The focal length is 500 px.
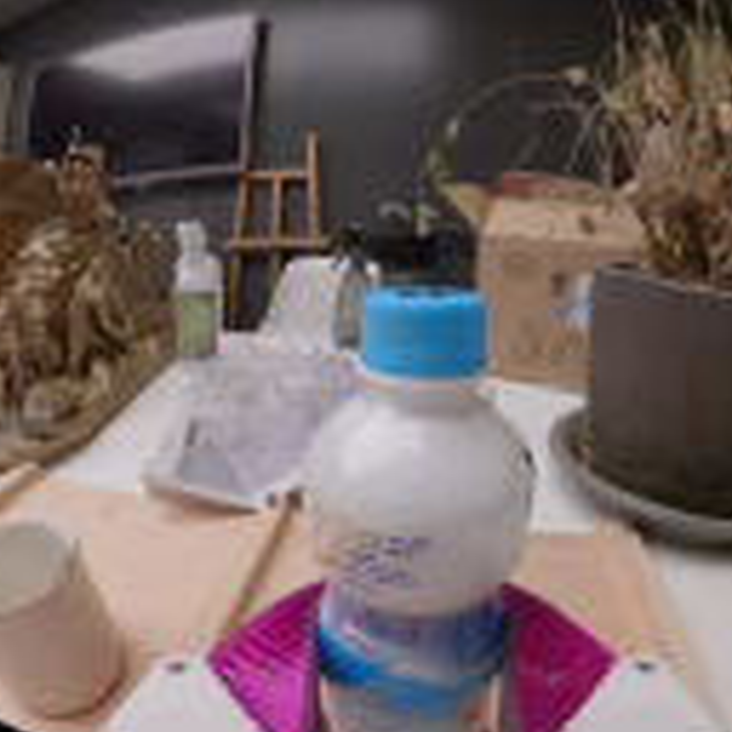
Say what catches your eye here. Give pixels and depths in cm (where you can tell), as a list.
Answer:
- white container [254,408]: 58.3 cm
- small beige cup [37,614]: 16.7 cm
- wooden board [631,597]: 27.0 cm
- clear plastic water bottle [414,551]
- brown ornament [60,323]: 57.8 cm

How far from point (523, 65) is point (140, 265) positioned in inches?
83.62

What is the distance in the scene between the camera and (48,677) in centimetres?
16.8

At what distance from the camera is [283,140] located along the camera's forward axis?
225.6 centimetres

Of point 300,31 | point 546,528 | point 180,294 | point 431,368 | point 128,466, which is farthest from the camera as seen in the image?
point 300,31

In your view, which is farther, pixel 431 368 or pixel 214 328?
pixel 214 328

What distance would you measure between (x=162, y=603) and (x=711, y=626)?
36.4 centimetres

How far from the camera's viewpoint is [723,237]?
32.4cm

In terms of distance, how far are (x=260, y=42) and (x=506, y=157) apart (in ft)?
4.566

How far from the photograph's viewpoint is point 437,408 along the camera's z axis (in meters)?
0.100

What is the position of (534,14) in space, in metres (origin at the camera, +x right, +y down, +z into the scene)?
(0.793, -1.817, 1.955)

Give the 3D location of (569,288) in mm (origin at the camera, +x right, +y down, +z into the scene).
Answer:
(279, -111, 650)

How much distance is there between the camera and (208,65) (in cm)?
208.8

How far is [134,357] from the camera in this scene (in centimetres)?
67.2

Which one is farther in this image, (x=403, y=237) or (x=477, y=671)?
(x=403, y=237)

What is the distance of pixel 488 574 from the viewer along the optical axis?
0.098 m

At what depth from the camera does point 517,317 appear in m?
0.697

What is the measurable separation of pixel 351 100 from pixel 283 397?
2047mm
